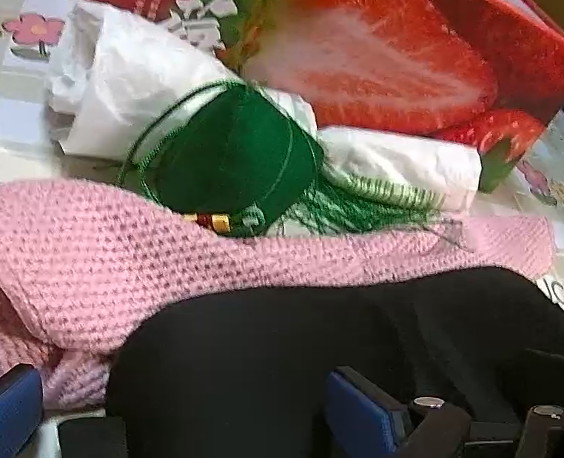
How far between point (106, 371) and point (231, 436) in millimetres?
45

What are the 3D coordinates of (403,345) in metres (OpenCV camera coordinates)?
(0.044, 0.041, 0.192)

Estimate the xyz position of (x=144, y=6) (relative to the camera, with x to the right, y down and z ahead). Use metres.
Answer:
(-0.063, -0.108, 0.248)

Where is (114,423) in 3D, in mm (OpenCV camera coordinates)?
(-48, 58, 151)

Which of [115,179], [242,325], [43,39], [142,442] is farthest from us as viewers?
[43,39]

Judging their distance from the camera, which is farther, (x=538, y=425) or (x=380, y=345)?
(x=380, y=345)

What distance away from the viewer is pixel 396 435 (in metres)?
0.108

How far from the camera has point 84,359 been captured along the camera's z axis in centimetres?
16.2

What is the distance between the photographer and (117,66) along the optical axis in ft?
0.672

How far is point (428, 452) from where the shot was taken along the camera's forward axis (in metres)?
0.085

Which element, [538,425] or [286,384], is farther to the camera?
[286,384]

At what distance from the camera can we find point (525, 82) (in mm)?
315

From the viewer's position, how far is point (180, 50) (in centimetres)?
23.4

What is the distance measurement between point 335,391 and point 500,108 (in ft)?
0.836

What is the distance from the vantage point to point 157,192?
0.710 feet

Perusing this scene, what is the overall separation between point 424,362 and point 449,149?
155mm

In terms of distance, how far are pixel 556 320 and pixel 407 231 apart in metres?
0.085

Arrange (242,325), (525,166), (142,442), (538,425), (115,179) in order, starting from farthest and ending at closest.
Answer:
(525,166)
(115,179)
(242,325)
(142,442)
(538,425)

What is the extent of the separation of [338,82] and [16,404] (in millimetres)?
241

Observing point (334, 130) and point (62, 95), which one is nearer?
point (62, 95)

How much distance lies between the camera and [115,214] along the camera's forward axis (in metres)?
0.179

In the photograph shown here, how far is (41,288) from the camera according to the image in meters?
0.148

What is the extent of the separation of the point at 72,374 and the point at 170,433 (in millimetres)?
37
